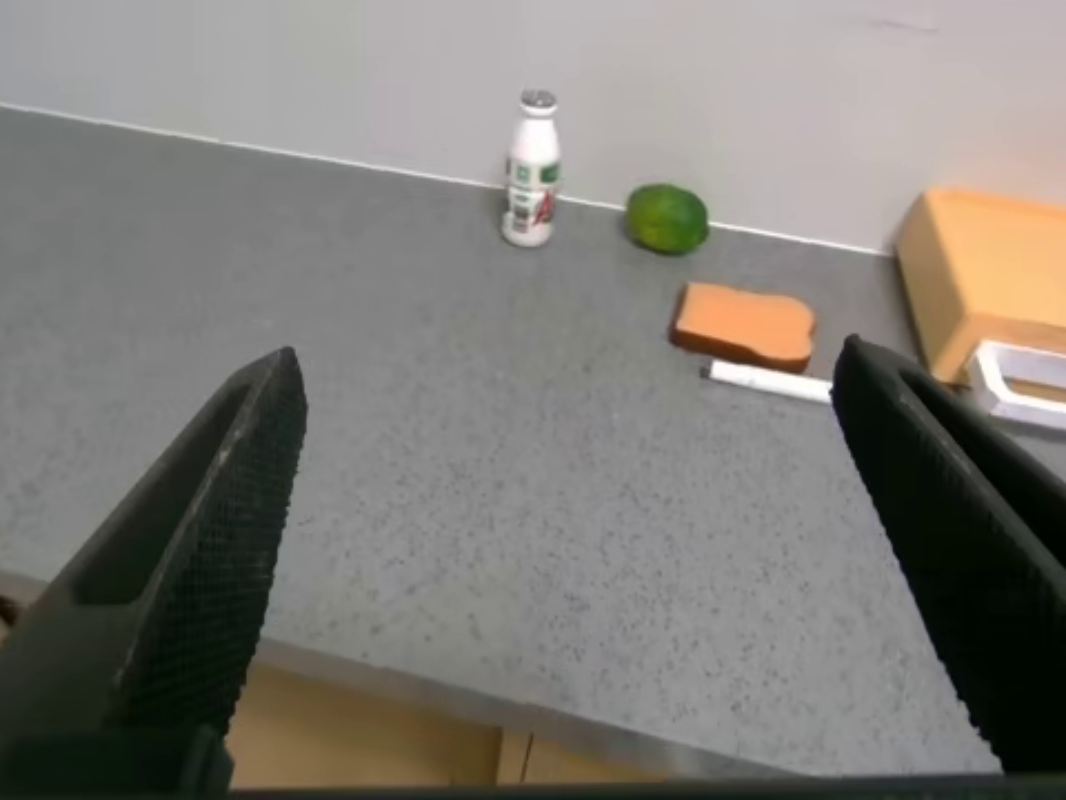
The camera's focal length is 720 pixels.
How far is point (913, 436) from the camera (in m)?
0.096
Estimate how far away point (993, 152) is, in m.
0.671
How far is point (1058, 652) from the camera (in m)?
0.071
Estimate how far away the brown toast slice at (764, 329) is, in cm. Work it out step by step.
Physical size: about 11.5 cm
Edge pixels: (678, 315), (812, 338)
Apparent size = sqrt((812 - 678)^2 + (338 - 315)^2) = 136 px
Distance = focal length * physical size / apparent size = 720 * 11.5 / 136 = 60.9 cm
